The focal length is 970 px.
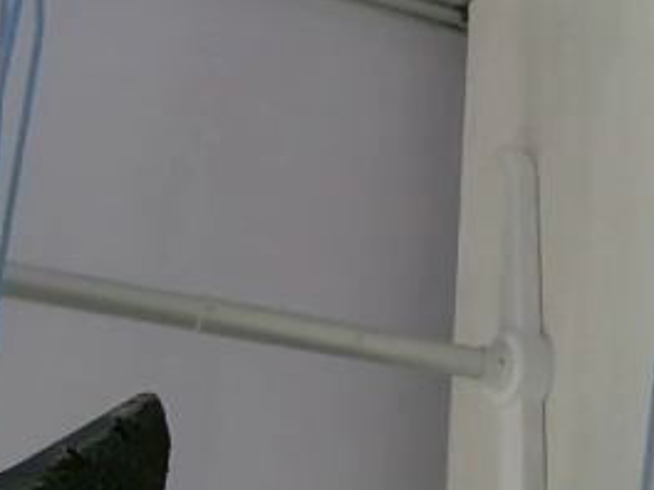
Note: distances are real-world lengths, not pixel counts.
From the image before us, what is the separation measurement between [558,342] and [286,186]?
337mm

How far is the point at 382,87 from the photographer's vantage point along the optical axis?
3.240 feet

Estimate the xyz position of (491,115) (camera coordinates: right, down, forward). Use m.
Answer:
(0.151, -0.118, 0.880)

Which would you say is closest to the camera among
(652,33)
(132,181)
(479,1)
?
(652,33)

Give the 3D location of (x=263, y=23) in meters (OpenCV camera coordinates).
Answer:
(-0.059, -0.216, 0.969)

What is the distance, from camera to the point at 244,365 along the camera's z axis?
87.4cm

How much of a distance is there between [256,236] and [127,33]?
0.222m

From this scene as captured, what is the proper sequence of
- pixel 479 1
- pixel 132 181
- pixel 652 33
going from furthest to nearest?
pixel 479 1
pixel 132 181
pixel 652 33

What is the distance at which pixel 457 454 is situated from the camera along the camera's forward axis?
2.678ft

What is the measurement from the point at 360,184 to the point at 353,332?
12.44 inches

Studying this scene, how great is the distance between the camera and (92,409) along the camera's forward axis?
828 mm

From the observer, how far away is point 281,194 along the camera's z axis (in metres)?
0.927

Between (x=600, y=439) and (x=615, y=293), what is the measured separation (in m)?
0.098

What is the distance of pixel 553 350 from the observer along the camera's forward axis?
695 mm

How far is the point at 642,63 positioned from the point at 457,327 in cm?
30.8

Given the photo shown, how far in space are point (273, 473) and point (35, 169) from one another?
334mm

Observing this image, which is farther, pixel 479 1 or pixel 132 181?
pixel 479 1

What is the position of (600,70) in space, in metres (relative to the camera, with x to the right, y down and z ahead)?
(0.204, -0.130, 0.708)

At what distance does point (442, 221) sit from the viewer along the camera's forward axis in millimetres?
966

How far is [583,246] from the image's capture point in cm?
68.4

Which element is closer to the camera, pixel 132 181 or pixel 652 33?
pixel 652 33

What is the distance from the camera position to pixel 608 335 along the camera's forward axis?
24.85 inches
